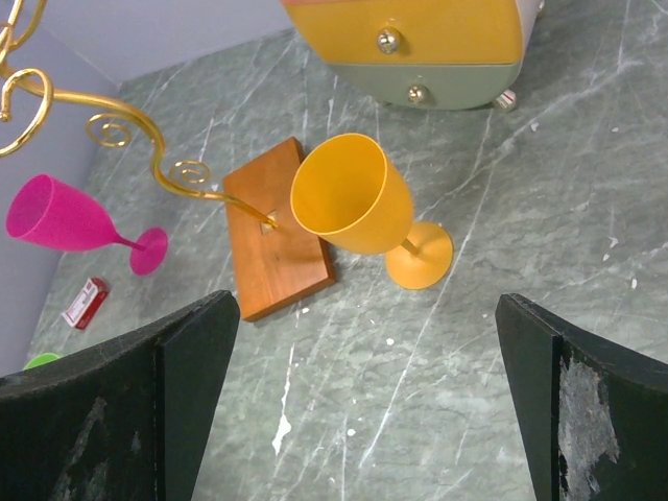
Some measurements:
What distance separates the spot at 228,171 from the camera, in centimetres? 66.6 centimetres
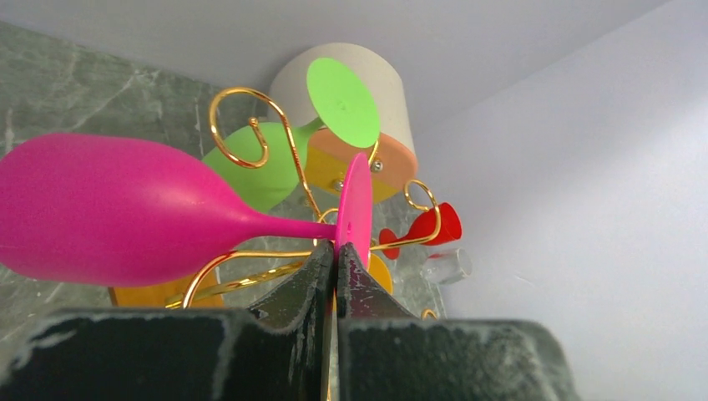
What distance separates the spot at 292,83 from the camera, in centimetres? 54.0 centimetres
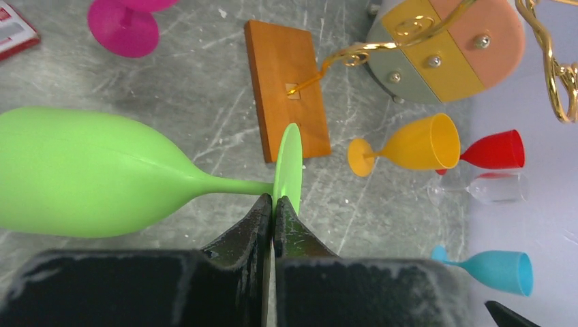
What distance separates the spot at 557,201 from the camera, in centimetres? 70.3 centimetres
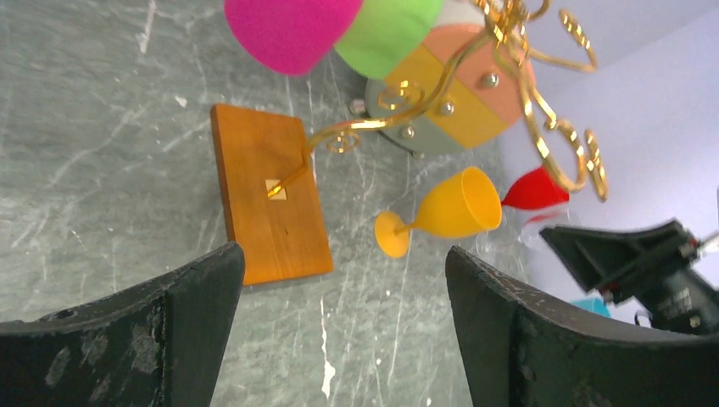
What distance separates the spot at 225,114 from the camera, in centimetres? 42.2 centimetres
